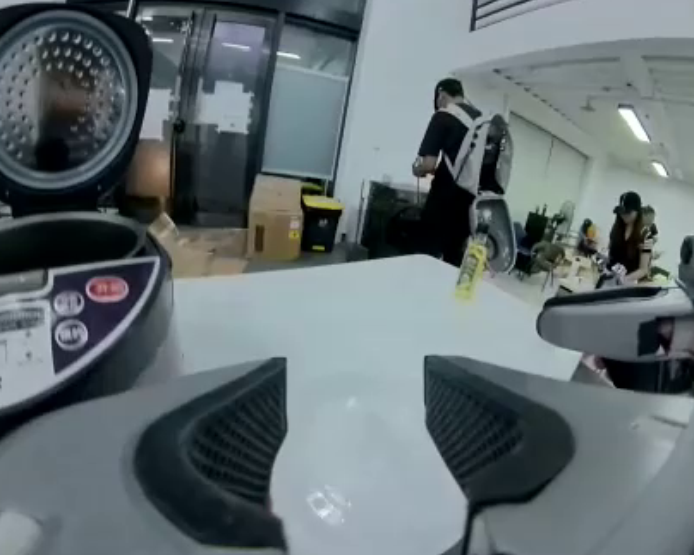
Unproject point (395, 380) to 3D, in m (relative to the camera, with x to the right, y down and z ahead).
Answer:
(0.074, 0.160, 0.390)

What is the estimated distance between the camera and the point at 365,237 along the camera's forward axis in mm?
2605

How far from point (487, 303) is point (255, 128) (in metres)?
2.74

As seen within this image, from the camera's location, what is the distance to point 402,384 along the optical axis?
38.6 cm

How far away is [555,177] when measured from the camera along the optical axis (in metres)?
3.89

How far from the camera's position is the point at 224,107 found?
2.18m

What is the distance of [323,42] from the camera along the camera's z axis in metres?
2.12

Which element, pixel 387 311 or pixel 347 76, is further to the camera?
pixel 347 76

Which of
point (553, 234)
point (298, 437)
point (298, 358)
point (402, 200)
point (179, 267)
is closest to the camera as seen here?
point (298, 437)

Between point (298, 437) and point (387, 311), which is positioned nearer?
point (298, 437)

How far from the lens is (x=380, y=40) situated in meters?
2.02

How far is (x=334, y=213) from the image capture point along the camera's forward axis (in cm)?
251.4

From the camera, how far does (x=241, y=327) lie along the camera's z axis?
0.44 m

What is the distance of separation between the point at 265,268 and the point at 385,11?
115.72 inches

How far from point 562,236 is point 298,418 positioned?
5617 mm

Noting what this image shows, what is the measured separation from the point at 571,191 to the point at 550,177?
991mm

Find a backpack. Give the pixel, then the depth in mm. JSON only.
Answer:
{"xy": [461, 167], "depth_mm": 1207}

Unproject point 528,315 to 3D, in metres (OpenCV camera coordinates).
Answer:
(0.479, 0.115, 0.611)
